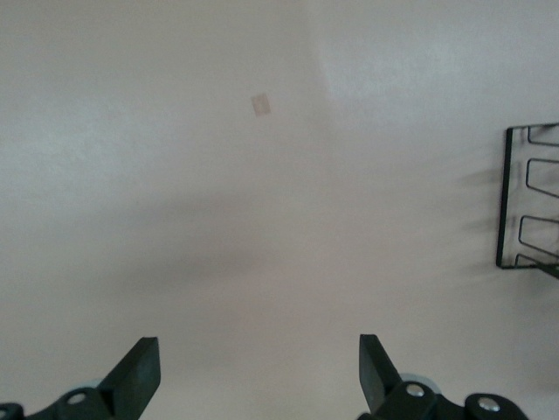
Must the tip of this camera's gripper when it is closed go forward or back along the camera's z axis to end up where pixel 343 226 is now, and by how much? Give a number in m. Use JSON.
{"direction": "forward", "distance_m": 0.384}

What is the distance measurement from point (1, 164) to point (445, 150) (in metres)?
0.705

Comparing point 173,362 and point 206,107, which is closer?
point 206,107

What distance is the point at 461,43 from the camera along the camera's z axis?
18.95 inches

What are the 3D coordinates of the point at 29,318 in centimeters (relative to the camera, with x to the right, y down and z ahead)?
(-45.6, 18.9, 60.4)

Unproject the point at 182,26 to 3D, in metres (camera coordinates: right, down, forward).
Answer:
(-0.146, -0.272, 0.488)

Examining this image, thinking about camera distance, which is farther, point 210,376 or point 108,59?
point 210,376

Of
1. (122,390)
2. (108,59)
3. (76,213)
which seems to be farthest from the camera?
(76,213)

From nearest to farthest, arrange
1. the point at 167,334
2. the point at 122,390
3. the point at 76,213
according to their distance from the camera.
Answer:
the point at 122,390 → the point at 76,213 → the point at 167,334

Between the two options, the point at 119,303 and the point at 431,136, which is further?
the point at 119,303

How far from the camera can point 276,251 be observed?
1.842 feet

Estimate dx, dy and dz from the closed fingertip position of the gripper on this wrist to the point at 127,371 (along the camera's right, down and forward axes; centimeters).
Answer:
(-4.5, -0.6, -4.3)

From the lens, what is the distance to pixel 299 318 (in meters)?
0.587

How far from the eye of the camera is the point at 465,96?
1.632 feet

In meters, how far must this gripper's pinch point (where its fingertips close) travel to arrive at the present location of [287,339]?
0.462

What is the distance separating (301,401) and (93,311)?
16.25 inches

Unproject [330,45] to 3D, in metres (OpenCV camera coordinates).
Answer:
(0.070, -0.243, 0.488)

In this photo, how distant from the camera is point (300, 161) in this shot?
1.729 feet

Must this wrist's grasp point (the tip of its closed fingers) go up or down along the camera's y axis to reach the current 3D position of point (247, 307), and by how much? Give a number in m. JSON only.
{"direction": "down", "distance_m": 0.100}

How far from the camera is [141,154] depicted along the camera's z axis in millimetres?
532

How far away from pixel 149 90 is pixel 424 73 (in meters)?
0.409

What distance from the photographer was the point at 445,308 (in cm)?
57.4

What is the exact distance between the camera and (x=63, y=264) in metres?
0.579

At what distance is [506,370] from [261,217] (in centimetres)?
51.3

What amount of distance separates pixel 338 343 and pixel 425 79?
45.2 cm

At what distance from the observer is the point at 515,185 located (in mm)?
524

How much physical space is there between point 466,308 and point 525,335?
11.7 cm
